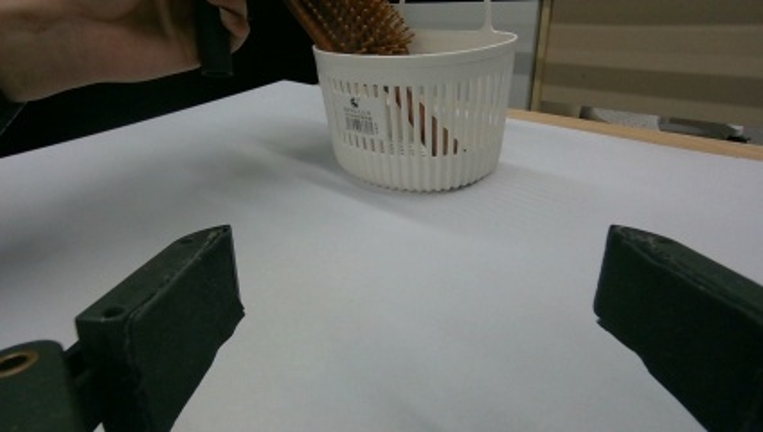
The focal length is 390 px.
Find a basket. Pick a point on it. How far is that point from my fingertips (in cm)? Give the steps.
Where the fingertips would meet: pixel (411, 238), depth ≈ 11.2 cm
Basket: pixel (414, 108), depth ≈ 26.4 cm
Forward = object depth − fingertip depth = 26.4 − 11.2 = 15.2 cm
Right of the fingertips ≈ 1.4 cm
Down from the fingertips ≈ -7.8 cm
Distance = √(forward² + right² + down²) = √(15.2² + 1.4² + (-7.8)²) = 17.1 cm
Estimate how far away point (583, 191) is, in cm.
28.7
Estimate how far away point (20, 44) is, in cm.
25.4
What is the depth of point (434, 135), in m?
0.275
